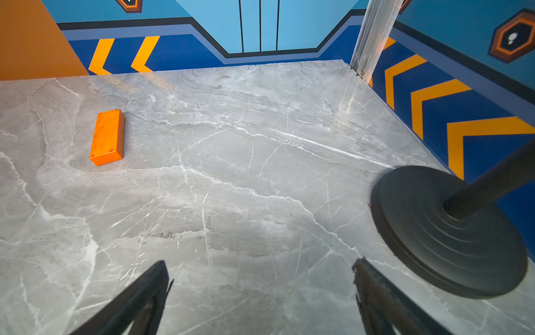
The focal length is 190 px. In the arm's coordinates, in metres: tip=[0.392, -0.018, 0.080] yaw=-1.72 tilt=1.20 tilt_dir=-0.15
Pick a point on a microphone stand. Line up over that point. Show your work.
Microphone stand: at (434, 231)
Where the gripper would land: (263, 297)
Gap right in the image: about 0.145 m
Gap up in the image: about 0.042 m
Image right, in the arm's axes = (cos(yaw), sin(yaw)) = (cos(-1.72), sin(-1.72)) = (-0.149, -0.989)
Image up, in the arm's axes = (-sin(yaw), cos(yaw)) = (0.989, -0.149)
Move = gap right * image right + gap up * image up = 0.145 * (-0.149, -0.989) + 0.042 * (0.989, -0.149) = (0.020, -0.150) m
New position = tip + move = (0.392, -0.018) + (0.020, -0.150) = (0.412, -0.168) m
Length of the move = sqrt(0.020^2 + (-0.150)^2) = 0.151 m
Lined up already (within 0.02 m)? 0.151 >= 0.02, so no
